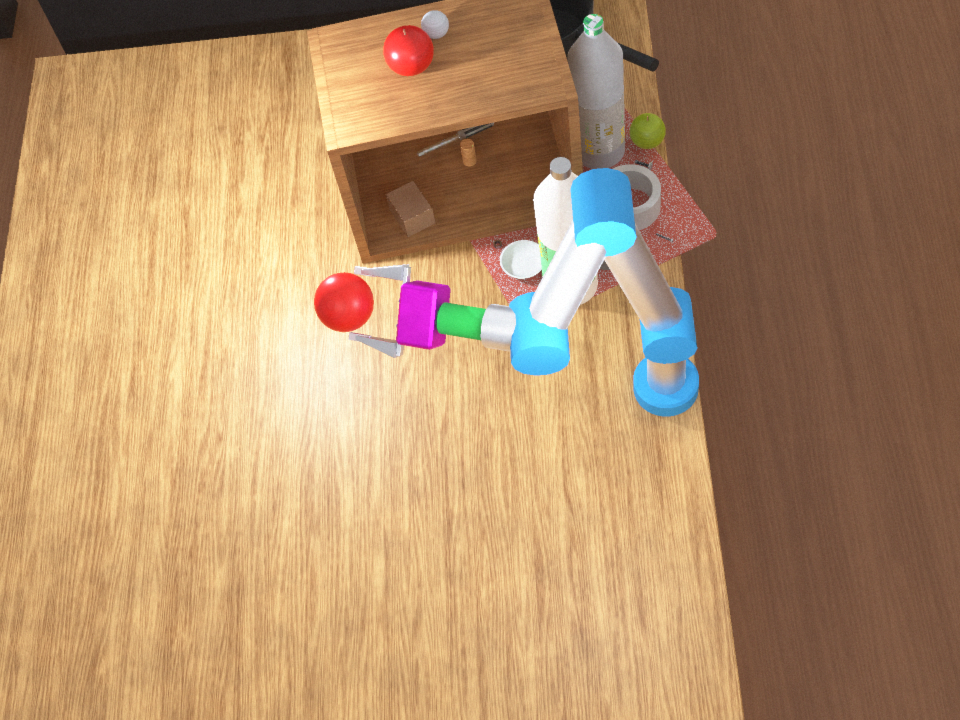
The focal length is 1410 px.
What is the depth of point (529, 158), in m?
2.40
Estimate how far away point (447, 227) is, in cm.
234.7
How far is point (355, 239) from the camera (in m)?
2.29
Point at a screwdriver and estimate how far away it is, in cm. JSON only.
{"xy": [455, 137], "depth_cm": 242.5}
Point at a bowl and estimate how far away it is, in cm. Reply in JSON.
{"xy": [521, 259], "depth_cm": 231.4}
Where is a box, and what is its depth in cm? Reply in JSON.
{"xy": [410, 208], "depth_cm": 232.0}
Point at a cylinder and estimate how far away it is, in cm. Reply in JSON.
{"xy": [468, 152], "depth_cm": 237.3}
